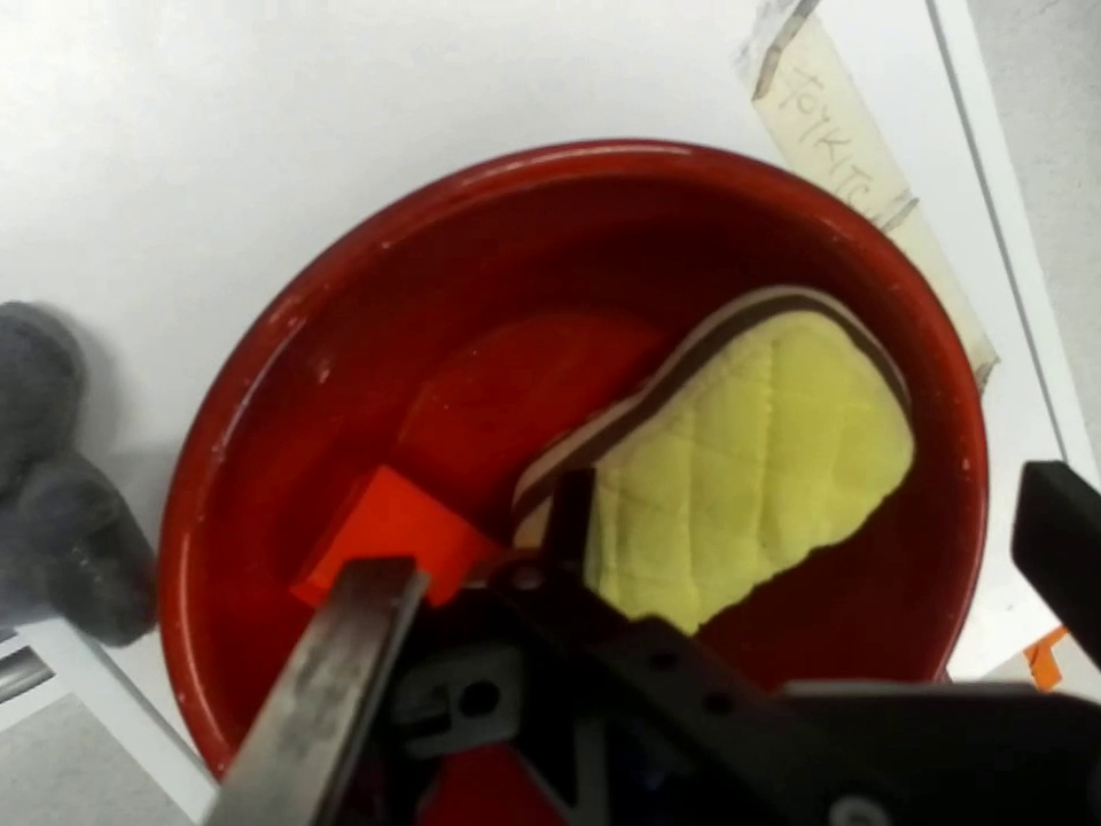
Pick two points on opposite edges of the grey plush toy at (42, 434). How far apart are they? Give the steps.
Real span ≈ 5.8 cm
Edge pixels: (42, 312), (42, 621)
Span in pixels = 621 - 312 = 309 px
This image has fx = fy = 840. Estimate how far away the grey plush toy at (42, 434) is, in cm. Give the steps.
Depth = focal length * real span / span in pixels = 840 * 5.8 / 309 = 15.8 cm
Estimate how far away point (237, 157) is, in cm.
17.0
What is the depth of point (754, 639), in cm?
20.5
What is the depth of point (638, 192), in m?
0.150
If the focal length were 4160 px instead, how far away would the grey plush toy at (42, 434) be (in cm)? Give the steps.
Depth = focal length * real span / span in pixels = 4160 * 5.8 / 309 = 78.1 cm
